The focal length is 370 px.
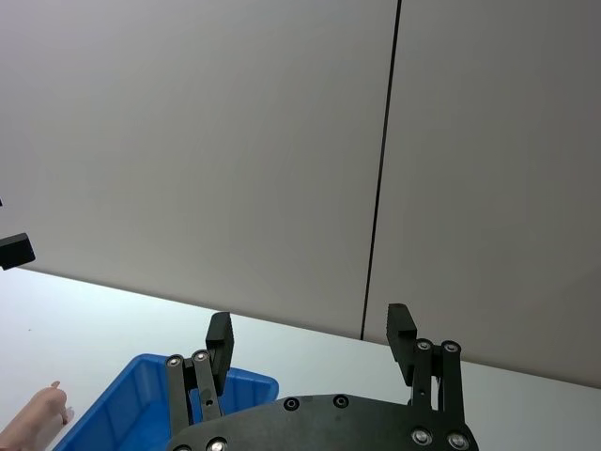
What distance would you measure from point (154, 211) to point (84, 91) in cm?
21.0

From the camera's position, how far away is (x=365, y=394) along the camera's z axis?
0.48 meters

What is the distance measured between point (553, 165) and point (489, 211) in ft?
0.28

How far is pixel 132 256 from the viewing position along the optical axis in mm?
655

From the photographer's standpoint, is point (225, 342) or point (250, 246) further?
point (250, 246)

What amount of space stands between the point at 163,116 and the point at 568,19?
0.51 metres

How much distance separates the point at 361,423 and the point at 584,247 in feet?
1.55

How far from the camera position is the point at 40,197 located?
0.66m

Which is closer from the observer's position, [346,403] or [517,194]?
[346,403]

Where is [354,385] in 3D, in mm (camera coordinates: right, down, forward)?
(75, 215, 495)

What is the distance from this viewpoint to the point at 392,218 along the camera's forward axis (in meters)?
0.50

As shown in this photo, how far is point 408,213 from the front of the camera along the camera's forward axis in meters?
0.49

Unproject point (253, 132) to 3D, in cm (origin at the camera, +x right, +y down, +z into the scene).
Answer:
(-6.3, -13.0, 51.6)

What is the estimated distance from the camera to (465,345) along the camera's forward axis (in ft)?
1.76

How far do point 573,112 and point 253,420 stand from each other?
1.514ft

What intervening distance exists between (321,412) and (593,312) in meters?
0.52

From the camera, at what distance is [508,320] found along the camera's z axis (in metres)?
0.50

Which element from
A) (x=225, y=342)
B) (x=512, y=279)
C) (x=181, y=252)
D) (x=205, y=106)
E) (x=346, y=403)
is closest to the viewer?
(x=346, y=403)

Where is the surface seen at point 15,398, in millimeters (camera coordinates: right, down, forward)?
(-359, 220, 466)

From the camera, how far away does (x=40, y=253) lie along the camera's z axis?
0.72m

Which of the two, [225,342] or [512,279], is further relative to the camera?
[512,279]

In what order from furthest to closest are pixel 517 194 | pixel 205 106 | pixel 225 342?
pixel 205 106 → pixel 517 194 → pixel 225 342

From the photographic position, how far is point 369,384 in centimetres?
49.7
